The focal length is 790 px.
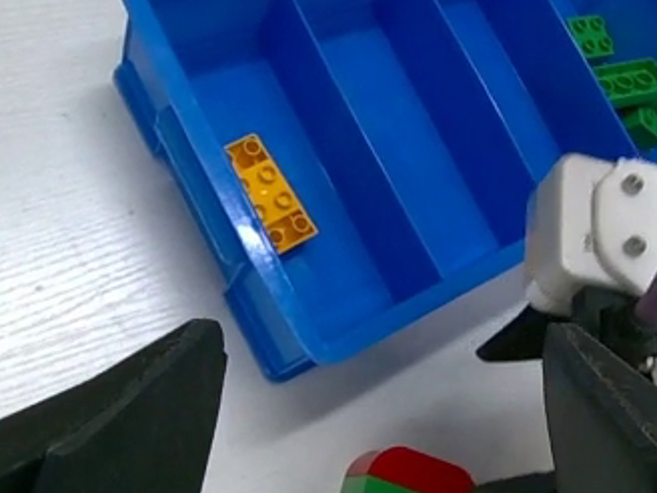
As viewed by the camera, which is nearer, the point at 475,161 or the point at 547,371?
the point at 547,371

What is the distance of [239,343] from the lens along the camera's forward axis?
413 millimetres

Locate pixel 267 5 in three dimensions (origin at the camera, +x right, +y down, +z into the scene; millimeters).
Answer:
(-32, -130, 430)

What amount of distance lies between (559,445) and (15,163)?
345 millimetres

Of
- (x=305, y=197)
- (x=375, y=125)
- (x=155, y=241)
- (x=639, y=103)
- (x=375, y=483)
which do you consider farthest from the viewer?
(x=639, y=103)

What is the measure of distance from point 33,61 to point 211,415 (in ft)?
1.086

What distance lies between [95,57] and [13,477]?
0.389 metres

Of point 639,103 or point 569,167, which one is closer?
point 569,167

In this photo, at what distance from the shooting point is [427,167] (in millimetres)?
478

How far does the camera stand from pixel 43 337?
384 mm

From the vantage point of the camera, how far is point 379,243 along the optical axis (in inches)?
17.05

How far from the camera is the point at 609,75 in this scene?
0.509m

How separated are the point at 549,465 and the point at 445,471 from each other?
0.090 m

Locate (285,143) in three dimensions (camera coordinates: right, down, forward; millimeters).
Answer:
(-23, -58, 452)

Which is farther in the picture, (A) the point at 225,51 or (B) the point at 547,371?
(A) the point at 225,51

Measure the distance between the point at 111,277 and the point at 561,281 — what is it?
0.849 feet

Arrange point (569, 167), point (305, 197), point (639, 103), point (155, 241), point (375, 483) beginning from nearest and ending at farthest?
point (569, 167) < point (375, 483) < point (155, 241) < point (305, 197) < point (639, 103)

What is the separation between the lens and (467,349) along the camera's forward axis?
455mm

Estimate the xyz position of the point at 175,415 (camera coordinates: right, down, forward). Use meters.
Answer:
(-0.023, 0.026, 0.125)

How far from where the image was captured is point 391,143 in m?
0.475

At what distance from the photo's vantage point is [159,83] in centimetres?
35.9

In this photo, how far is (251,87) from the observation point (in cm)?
45.6
